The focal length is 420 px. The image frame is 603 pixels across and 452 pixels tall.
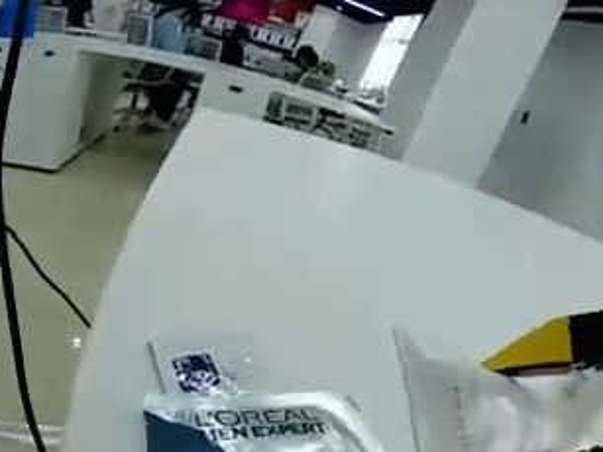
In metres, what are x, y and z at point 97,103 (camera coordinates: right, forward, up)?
(-1.550, 2.697, 0.919)

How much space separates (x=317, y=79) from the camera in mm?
3788

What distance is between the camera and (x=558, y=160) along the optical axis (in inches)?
115.30

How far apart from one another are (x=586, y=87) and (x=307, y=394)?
3.713m

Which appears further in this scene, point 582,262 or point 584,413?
point 582,262

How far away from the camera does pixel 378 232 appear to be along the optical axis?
50.5 cm

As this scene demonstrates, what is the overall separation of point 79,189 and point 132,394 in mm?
2348

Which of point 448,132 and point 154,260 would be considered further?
point 448,132

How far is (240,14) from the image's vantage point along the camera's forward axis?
4.551m

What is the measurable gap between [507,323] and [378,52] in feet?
18.089

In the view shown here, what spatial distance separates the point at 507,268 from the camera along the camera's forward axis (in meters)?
0.545

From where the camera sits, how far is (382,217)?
572 mm

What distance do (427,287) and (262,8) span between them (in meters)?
5.054

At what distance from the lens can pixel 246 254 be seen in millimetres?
351

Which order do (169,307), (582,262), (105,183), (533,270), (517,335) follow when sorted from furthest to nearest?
(105,183) > (582,262) > (533,270) > (517,335) > (169,307)

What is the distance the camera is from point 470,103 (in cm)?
272.8

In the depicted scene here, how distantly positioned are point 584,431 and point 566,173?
3255mm

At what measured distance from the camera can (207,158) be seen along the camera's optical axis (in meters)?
0.579

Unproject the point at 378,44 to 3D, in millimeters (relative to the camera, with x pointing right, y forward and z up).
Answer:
(887, 5293, 2525)

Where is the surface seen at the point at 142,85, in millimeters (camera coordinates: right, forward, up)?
(-1442, 3284, 1219)

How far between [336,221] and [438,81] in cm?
251.4

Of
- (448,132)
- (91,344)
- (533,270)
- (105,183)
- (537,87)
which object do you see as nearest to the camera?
(91,344)

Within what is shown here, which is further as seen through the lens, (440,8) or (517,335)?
(440,8)
